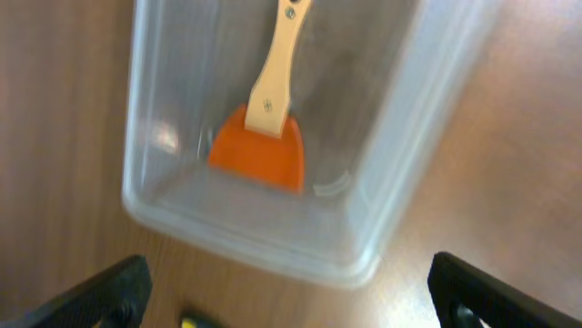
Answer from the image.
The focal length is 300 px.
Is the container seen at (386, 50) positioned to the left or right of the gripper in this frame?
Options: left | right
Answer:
right
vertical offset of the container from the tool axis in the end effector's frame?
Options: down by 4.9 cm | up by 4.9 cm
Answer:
up by 4.9 cm
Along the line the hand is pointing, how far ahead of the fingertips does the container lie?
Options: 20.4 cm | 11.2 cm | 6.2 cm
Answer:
20.4 cm
